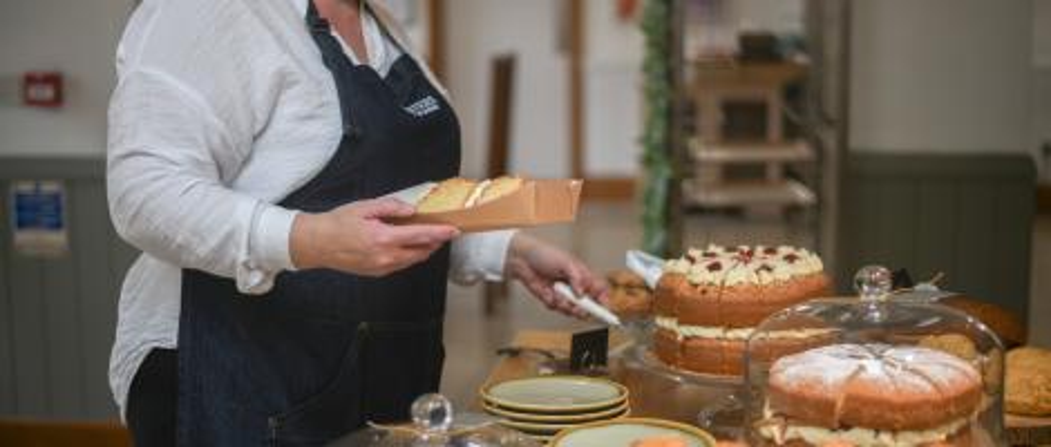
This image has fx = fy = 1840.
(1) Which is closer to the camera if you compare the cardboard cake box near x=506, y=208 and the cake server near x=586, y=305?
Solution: Depth-wise, of the cardboard cake box near x=506, y=208 and the cake server near x=586, y=305, the nearer is the cardboard cake box.
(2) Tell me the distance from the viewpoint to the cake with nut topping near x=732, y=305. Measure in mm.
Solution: The range from the camera to the cake with nut topping near x=732, y=305 is 2258 mm.
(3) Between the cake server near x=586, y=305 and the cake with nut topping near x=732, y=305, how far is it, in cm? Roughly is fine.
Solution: The estimated distance from the cake server near x=586, y=305 to the cake with nut topping near x=732, y=305 is 20 cm.
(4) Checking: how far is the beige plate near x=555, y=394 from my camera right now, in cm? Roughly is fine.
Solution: The distance from the camera to the beige plate near x=555, y=394 is 208 cm.
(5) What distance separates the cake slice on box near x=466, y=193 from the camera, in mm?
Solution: The cake slice on box near x=466, y=193 has a depth from the camera of 1917 mm.
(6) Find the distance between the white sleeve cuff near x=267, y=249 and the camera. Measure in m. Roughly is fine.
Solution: The camera is separated from the white sleeve cuff near x=267, y=249 by 1.90 m.
